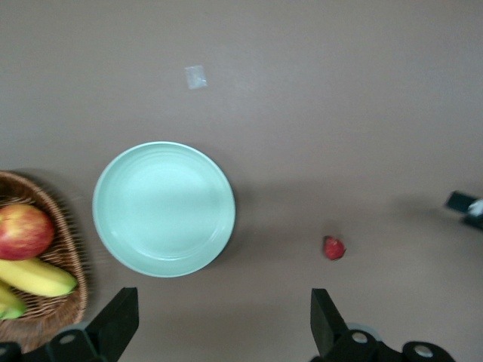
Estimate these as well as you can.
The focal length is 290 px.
Does the right half of the photo contain less or more of the pale mint plate at column 163, row 203 than the left half?
[A] less [B] more

[A]

If the image were rotated by two quarter turns, would the brown wicker basket at column 47, row 314 sit on the left or right?
[A] left [B] right

[B]

